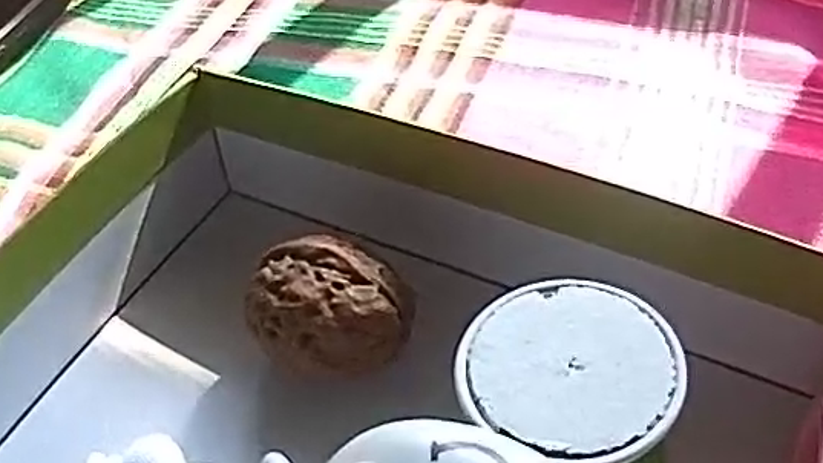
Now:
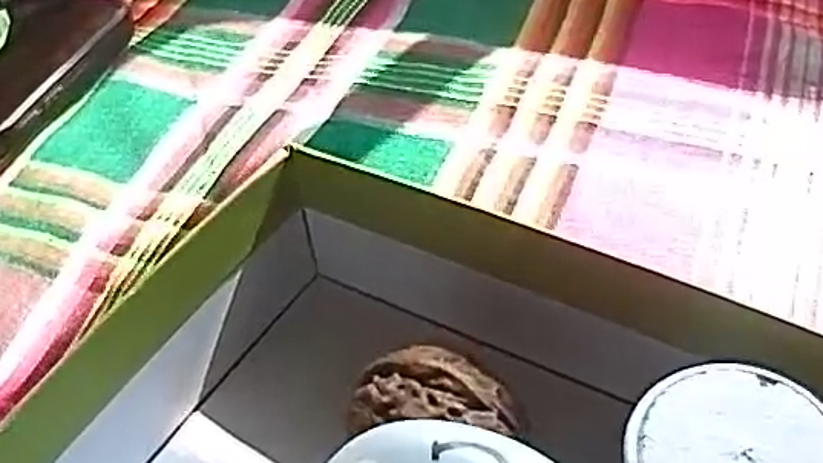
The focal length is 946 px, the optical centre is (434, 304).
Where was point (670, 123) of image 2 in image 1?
[563, 56]
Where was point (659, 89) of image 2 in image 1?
[554, 28]
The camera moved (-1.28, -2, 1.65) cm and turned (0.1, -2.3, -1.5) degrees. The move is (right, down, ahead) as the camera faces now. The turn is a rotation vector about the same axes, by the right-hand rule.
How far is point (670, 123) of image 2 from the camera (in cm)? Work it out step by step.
Same point in image 1: (563, 56)
Lens distortion: too large to triangulate
Estimated depth ≈ 22.6 cm
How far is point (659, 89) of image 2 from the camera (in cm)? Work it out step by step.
Same point in image 1: (554, 28)
Lens distortion: too large to triangulate
Estimated depth ≈ 23.5 cm
